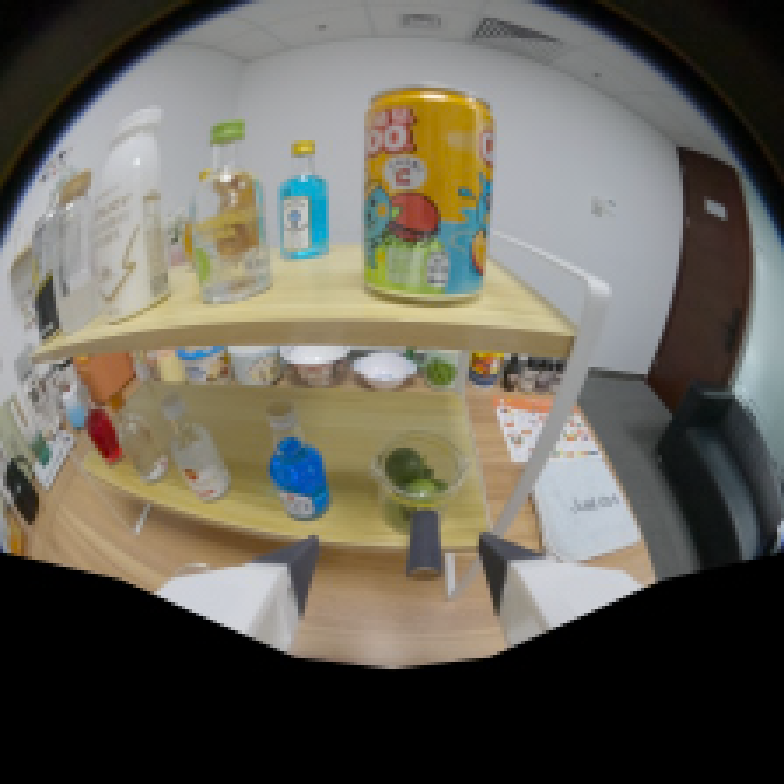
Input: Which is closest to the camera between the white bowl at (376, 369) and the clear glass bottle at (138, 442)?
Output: The clear glass bottle.
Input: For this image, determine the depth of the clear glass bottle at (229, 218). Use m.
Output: 0.103 metres.
